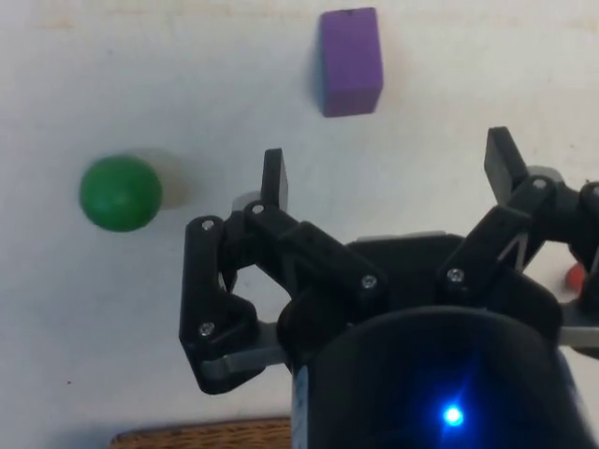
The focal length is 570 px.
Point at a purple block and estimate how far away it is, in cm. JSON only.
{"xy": [352, 63], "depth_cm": 28.5}
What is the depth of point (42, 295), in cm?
38.8
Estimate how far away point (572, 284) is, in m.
0.412
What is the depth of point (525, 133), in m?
0.343
